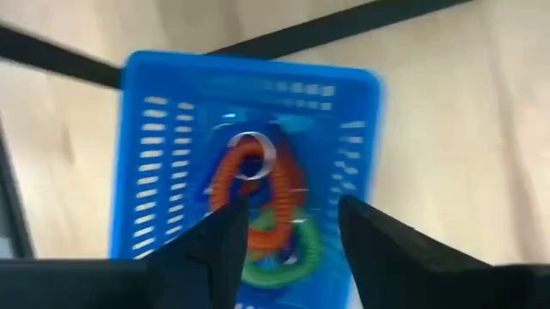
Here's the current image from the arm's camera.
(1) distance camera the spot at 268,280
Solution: That's 15.8 centimeters.
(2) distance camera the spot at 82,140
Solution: That's 19.9 centimeters.
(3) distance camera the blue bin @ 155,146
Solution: That's 14.8 centimeters.
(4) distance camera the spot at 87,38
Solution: That's 19.2 centimeters.
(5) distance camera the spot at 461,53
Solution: That's 15.2 centimeters.
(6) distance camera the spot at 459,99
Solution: That's 15.4 centimeters.
